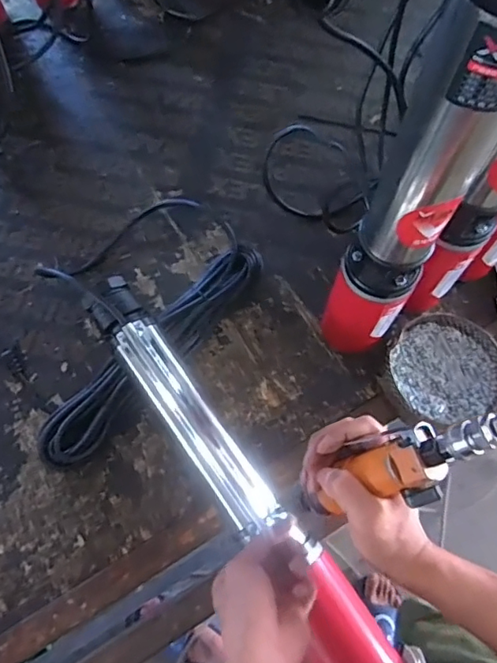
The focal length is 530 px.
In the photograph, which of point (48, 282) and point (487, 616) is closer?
point (487, 616)

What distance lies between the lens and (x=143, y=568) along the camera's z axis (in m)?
0.582

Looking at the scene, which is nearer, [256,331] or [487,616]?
[487,616]

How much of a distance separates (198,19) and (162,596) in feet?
3.835

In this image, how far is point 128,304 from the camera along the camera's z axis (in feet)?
1.961

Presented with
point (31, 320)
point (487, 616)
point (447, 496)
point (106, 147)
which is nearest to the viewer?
point (487, 616)

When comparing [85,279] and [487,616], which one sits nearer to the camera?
[487,616]

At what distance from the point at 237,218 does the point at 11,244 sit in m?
0.307

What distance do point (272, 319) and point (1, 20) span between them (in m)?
0.661

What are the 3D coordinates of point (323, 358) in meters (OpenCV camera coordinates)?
(0.094, 0.034, 0.667)

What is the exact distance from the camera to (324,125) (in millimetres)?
792

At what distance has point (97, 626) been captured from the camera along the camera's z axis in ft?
3.756

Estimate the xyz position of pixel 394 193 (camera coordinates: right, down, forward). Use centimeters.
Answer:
(11.6, -10.9, 41.9)

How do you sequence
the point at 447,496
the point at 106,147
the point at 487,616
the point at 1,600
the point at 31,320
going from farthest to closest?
the point at 447,496 > the point at 106,147 > the point at 31,320 > the point at 1,600 > the point at 487,616

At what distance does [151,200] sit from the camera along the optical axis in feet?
2.449

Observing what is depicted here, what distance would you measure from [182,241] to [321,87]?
0.336 m

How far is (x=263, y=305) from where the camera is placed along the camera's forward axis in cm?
69.2

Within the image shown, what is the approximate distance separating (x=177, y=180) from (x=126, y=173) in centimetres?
7.3

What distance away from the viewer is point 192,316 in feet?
2.092

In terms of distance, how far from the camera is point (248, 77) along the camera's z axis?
2.745 feet

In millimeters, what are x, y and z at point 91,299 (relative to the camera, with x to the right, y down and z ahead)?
(-175, -36, 589)

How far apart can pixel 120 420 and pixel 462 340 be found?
43.3 cm

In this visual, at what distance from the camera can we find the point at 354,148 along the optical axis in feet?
2.528
